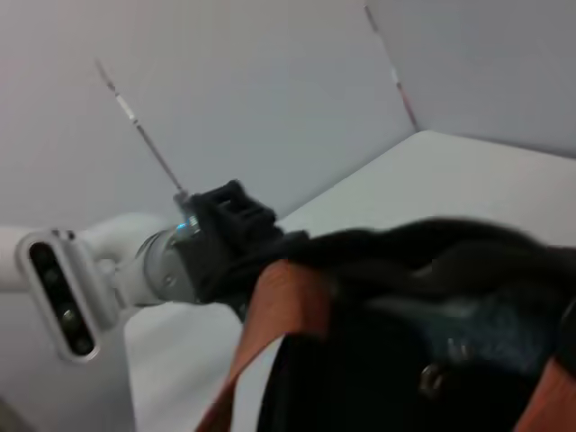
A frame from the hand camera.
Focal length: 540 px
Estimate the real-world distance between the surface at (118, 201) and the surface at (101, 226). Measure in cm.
Approximately 32.1 centimetres.
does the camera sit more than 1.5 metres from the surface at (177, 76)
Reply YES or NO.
NO
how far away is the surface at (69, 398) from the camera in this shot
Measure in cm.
The camera is 87.5 centimetres from the surface at (69, 398).
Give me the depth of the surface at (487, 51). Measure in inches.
It's about 27.1 inches away.
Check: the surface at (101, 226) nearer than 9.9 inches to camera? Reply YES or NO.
NO
